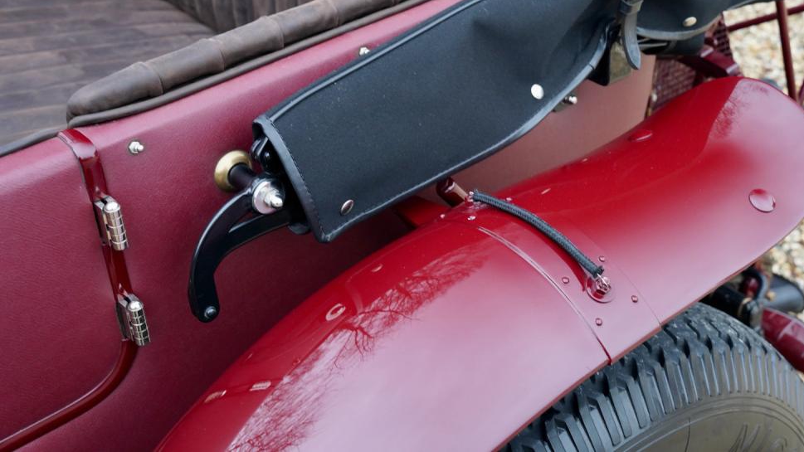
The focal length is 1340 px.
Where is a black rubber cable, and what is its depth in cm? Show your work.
Pixel: (541, 228)
Edges: (473, 191), (603, 270)
Apparent span = √((603 − 473)² + (270 − 191)²) = 152 px
Actual span ≈ 17.9 cm
Distance from the camera = focal length × actual span / apparent span = 1340 × 17.9 / 152 = 157.8 cm
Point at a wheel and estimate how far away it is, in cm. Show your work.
Pixel: (684, 397)
Edges: (505, 448), (801, 382)
Apparent span = √((801 − 505)² + (448 − 382)²) = 303 px
Actual span ≈ 37.1 cm
Distance from the camera = focal length × actual span / apparent span = 1340 × 37.1 / 303 = 164.1 cm
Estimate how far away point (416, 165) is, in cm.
163.9
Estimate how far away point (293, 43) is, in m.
1.678
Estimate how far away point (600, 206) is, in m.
1.648
